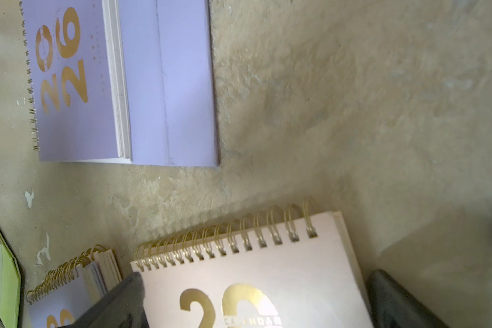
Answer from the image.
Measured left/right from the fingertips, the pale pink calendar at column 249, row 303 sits 4 millimetres to the left.
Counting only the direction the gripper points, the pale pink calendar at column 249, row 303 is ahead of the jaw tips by 7 millimetres.
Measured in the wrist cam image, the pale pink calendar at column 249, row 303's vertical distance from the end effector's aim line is 23 millimetres down.
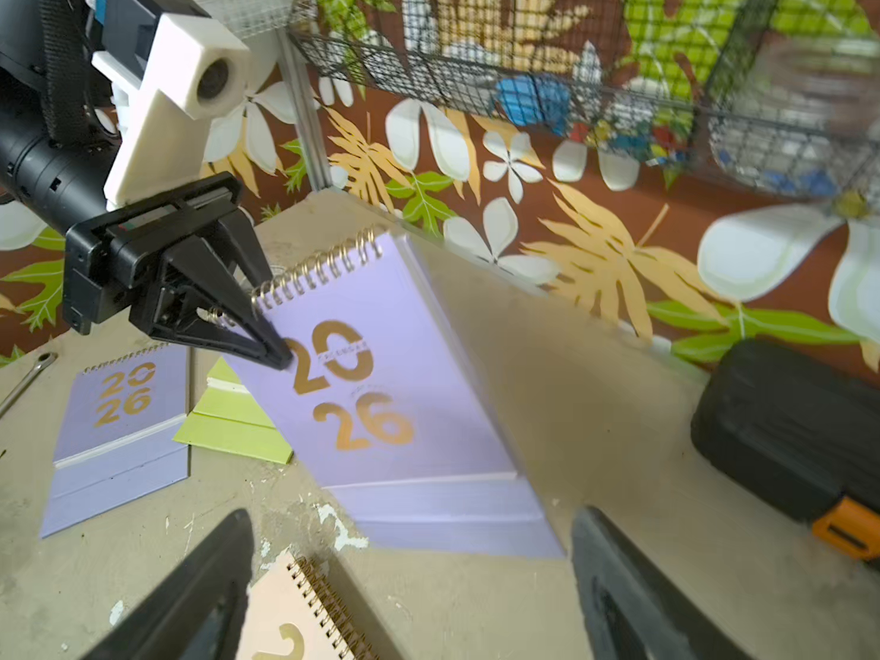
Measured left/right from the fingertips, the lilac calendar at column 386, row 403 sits 16 millimetres to the left.
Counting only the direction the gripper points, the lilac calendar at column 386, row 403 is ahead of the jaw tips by 127 millimetres.
